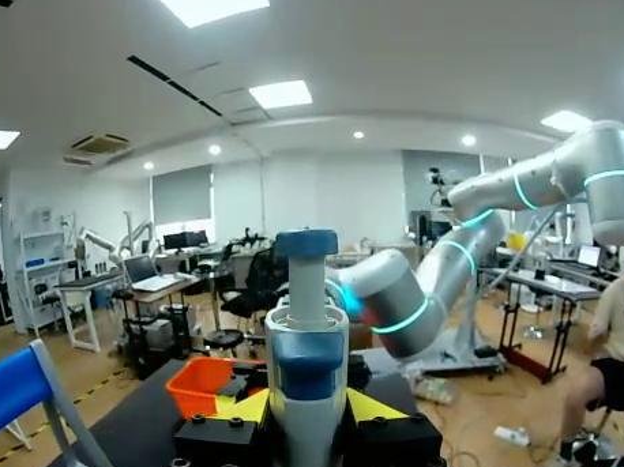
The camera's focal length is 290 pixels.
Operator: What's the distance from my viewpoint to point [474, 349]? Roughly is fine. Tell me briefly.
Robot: Point [474, 349] has a depth from the camera of 198 cm.
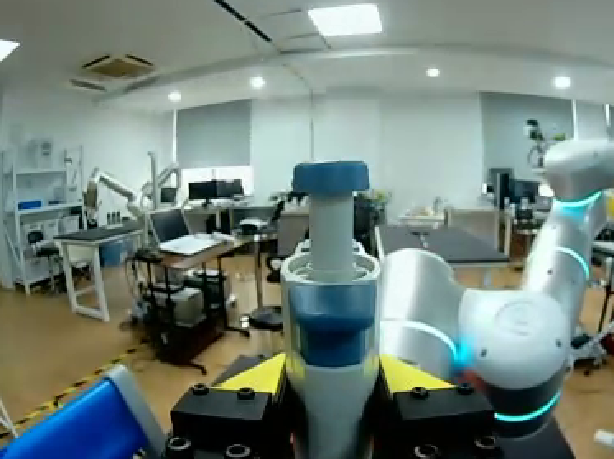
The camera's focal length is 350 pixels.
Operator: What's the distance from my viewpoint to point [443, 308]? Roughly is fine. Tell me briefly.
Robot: Point [443, 308] has a depth from the camera of 30 cm.
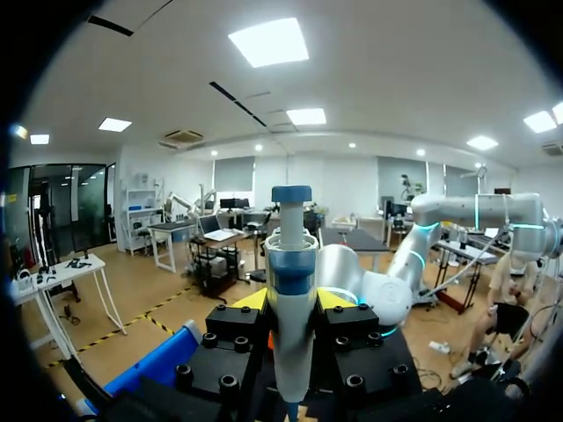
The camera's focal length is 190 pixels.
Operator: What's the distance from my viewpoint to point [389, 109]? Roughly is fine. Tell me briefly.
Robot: Point [389, 109] has a depth from the camera of 217 cm.
